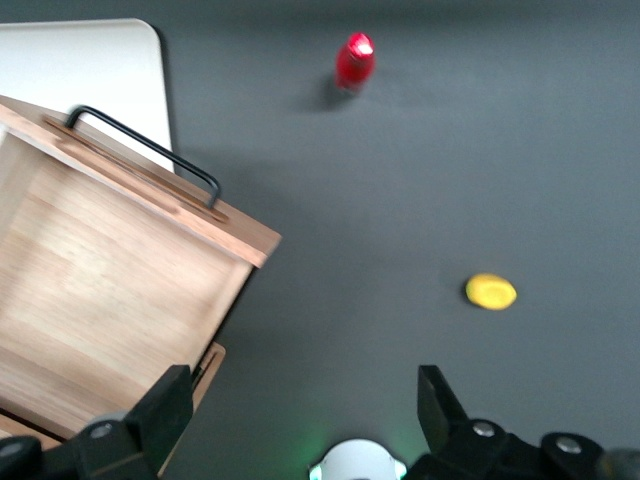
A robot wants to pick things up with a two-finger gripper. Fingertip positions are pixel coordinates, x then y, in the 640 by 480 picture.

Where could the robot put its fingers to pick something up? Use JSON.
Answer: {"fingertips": [[335, 48], [379, 66]]}

